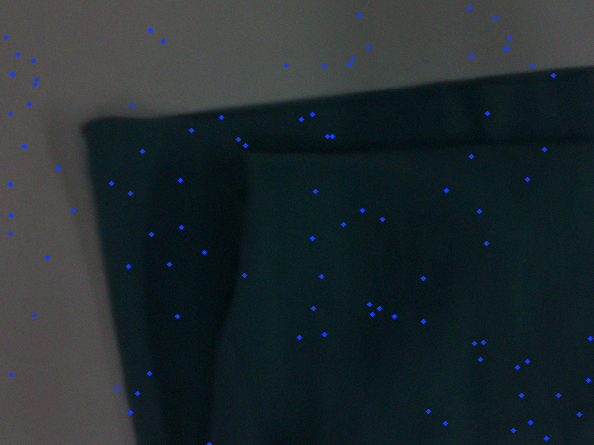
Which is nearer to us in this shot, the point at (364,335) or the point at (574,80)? point at (364,335)
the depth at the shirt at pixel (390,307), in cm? 24.9
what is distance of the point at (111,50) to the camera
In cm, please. 22.5
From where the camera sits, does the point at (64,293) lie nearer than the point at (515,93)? yep
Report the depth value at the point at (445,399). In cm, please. 24.9
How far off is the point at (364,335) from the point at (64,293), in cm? 12.1
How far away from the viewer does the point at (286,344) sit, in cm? 23.1
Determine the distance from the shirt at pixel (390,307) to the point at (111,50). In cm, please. 15.7
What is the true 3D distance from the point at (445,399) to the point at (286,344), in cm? 7.7
